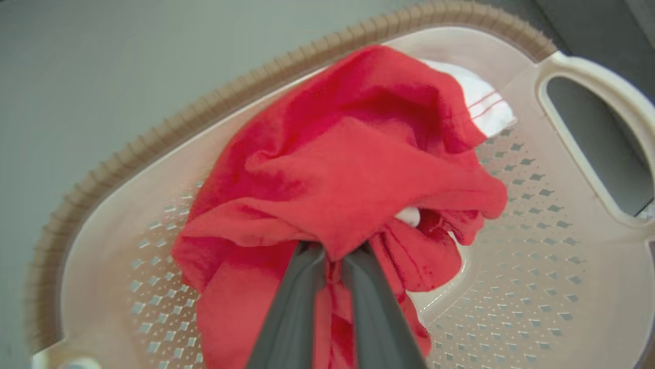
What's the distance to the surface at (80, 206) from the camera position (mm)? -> 117
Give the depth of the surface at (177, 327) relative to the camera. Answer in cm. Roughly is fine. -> 18
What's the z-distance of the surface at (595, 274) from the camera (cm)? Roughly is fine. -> 15
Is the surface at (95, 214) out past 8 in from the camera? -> No.
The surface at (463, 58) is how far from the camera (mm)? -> 149
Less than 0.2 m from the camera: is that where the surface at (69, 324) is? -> Yes.
